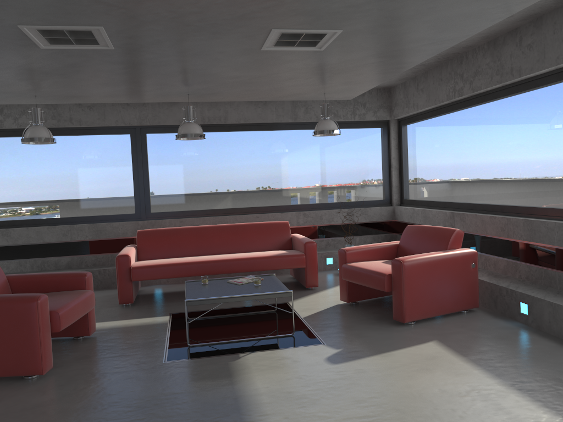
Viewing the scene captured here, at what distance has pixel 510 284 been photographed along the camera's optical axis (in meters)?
5.10

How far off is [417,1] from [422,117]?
4494mm

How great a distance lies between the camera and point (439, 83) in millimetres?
6771

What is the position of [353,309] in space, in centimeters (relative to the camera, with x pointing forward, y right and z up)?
(554, 82, -111)

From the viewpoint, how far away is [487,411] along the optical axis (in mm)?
3017

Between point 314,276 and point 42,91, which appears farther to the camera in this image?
point 314,276

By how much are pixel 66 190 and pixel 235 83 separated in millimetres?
3580

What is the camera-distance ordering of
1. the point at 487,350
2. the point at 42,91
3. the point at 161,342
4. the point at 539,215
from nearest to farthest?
the point at 487,350, the point at 161,342, the point at 539,215, the point at 42,91

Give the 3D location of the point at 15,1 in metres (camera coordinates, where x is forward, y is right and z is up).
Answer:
(2.96, -1.61, 1.27)

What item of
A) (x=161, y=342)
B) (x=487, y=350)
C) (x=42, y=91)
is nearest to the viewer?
(x=487, y=350)

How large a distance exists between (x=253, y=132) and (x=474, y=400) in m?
5.79

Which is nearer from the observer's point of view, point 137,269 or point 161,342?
point 161,342

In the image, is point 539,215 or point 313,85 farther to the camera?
point 313,85

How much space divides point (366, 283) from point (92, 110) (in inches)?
197

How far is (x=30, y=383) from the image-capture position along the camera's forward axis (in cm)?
379

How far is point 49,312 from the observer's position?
157 inches

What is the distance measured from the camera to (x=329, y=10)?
3351mm

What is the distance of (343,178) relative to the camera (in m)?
8.42

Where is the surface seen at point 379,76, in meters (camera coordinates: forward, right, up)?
(5.63, 1.13, 1.55)

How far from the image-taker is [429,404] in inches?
124

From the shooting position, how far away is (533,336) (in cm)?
435

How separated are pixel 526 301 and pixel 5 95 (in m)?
6.13

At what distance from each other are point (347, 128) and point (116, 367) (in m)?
5.66
